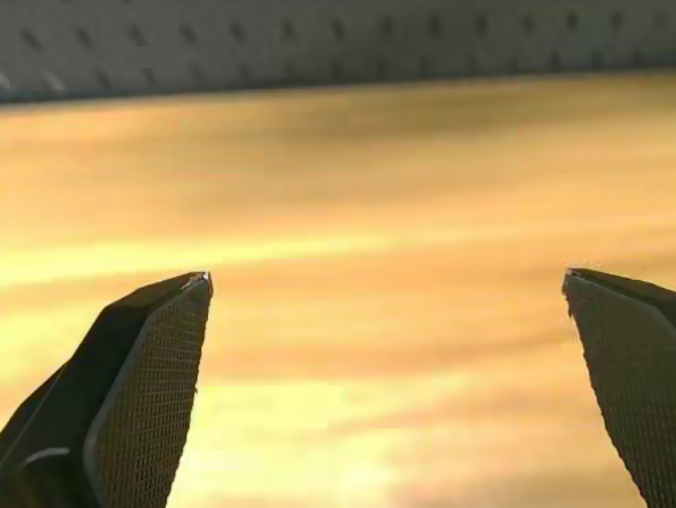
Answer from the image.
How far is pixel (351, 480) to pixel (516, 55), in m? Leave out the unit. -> 0.225
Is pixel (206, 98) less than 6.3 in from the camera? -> no
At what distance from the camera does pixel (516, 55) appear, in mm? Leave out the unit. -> 272
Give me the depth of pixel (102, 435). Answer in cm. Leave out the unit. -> 6.1
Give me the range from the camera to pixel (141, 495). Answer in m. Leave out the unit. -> 0.070
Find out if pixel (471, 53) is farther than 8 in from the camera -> yes
